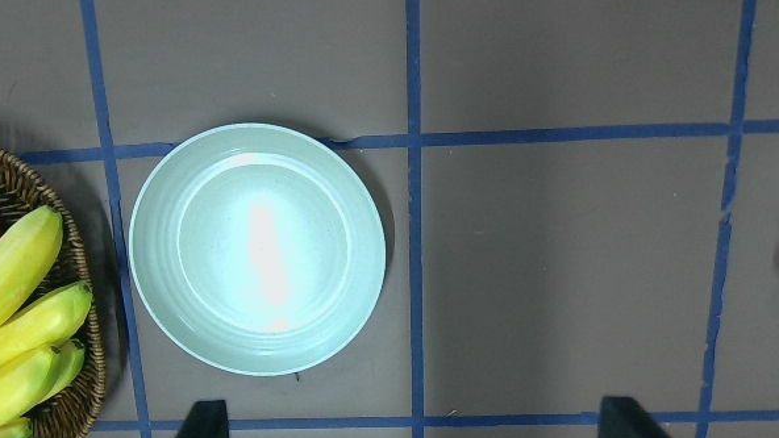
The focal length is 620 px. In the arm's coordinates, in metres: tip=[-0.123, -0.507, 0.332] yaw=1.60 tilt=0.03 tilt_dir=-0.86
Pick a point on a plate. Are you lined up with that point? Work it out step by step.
Plate: pixel (258, 249)
Spot straight below the gripper: (403, 216)
Gap right in the picture: about -0.113 m
Gap up in the picture: about -0.025 m
Picture right, in the arm's axes = (cos(yaw), sin(yaw)) = (cos(1.60), sin(1.60)) = (-0.029, 1.000)
Picture up, in the arm's axes = (-sin(yaw), cos(yaw)) = (-1.000, -0.029)
Move = gap right * picture right + gap up * picture up = -0.113 * (-0.029, 1.000) + (-0.025) * (-1.000, -0.029) = (0.028, -0.112) m
New position = tip + move = (-0.123, -0.507) + (0.028, -0.112) = (-0.095, -0.619) m
Length of the move = sqrt(0.028^2 + (-0.112)^2) = 0.115 m
Lined up (within 0.02 m)? 0.115 >= 0.02, so no
